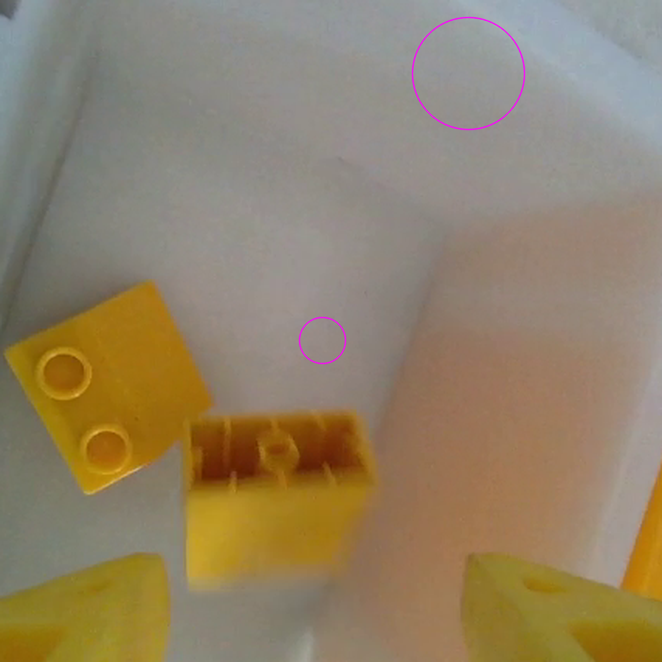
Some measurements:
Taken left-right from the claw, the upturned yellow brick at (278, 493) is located 0.7 centimeters to the left.
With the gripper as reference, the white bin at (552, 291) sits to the right.
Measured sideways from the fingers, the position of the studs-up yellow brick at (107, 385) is 4.2 centimeters to the left.
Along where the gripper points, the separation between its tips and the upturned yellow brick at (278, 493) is 2.7 centimeters.
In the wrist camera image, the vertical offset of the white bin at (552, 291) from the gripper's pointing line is 2.8 centimeters up.
